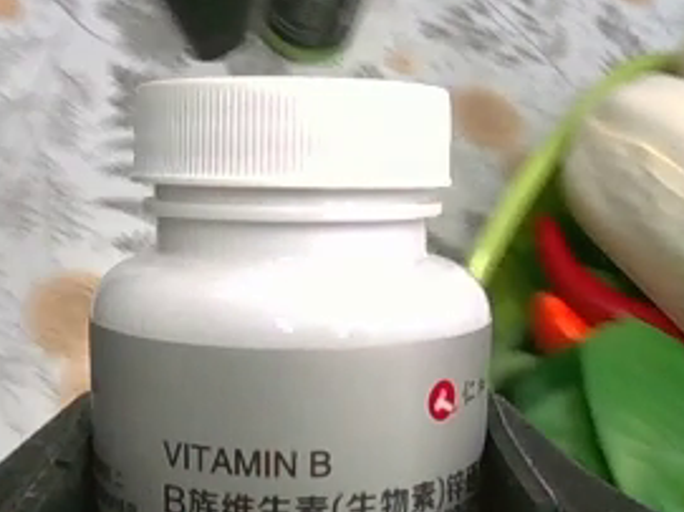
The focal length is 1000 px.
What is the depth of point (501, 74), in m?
0.535
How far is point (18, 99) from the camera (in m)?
0.457
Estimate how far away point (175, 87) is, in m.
0.109
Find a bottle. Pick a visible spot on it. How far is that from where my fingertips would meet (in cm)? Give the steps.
Where the fingertips would meet: at (294, 416), depth ~ 14.9 cm
Bottle: at (288, 359), depth ~ 10.3 cm
Ahead = object depth - fingertip depth = 10.3 - 14.9 = -4.6 cm
Right of the fingertips ~ 0.0 cm
Down from the fingertips ~ -1.2 cm
Distance = sqrt(ahead**2 + right**2 + down**2) = sqrt((-4.6)**2 + 0.0**2 + (-1.2)**2) = 4.8 cm
